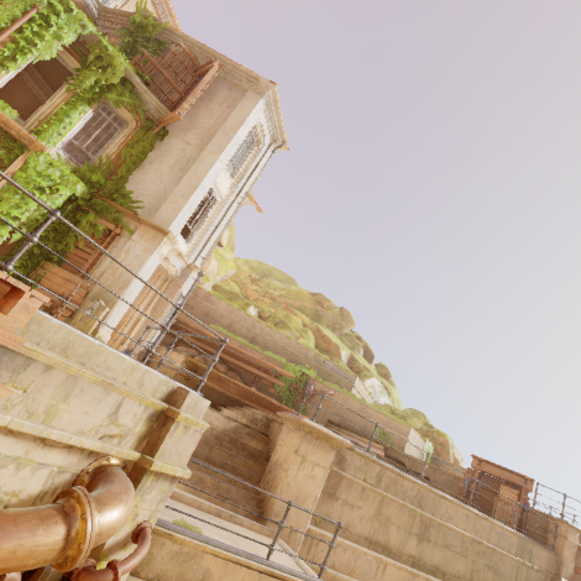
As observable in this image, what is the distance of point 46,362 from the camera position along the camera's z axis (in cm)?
456

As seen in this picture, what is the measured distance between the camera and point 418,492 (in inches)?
464

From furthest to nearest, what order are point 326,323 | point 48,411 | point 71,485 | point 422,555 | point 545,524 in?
point 326,323, point 545,524, point 422,555, point 71,485, point 48,411

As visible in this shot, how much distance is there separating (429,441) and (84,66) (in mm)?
23038

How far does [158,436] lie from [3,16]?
14.0 metres

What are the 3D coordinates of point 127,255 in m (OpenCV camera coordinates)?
(-5.67, -1.30, 14.43)

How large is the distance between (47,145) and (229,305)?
33.0 ft

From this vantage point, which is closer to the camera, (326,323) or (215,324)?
(215,324)

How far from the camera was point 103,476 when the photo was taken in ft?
16.9

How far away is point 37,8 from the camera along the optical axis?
41.7ft

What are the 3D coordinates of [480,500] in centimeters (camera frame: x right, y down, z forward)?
(750, 818, 1548)

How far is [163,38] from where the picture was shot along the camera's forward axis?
56.5 feet

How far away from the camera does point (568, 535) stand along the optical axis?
45.1ft

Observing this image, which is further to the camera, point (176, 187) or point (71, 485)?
point (176, 187)

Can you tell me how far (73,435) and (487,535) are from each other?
13.2 metres

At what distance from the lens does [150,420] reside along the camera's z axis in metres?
5.81

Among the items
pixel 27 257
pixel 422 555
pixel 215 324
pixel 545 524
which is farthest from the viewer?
pixel 215 324

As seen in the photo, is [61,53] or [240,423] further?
[61,53]

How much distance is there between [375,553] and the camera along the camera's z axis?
1079cm

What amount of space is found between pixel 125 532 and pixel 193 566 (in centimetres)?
162

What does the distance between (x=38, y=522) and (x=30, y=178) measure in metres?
12.6

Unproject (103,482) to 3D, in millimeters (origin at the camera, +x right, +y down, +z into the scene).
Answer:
(-2185, 2249, 5017)

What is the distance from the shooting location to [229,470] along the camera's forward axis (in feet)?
33.4
